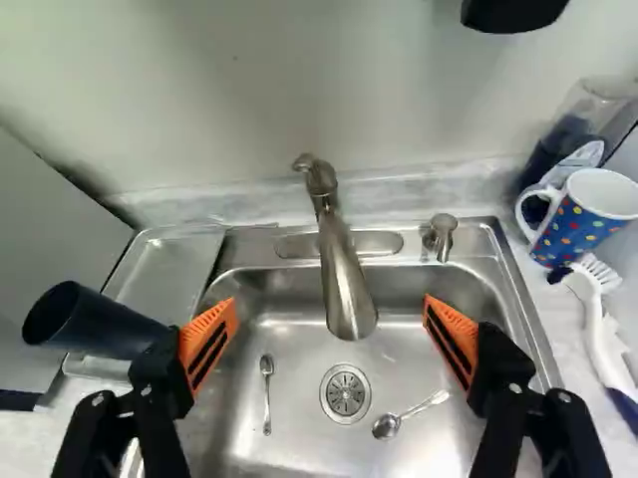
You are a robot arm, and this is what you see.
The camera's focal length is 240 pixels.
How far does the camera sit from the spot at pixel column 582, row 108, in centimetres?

30.1

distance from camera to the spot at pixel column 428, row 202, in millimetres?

481

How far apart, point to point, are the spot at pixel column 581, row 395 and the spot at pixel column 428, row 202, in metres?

0.364

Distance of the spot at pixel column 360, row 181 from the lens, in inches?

18.1

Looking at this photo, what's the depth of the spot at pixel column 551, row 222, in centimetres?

34.4

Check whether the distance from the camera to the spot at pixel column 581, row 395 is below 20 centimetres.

nope

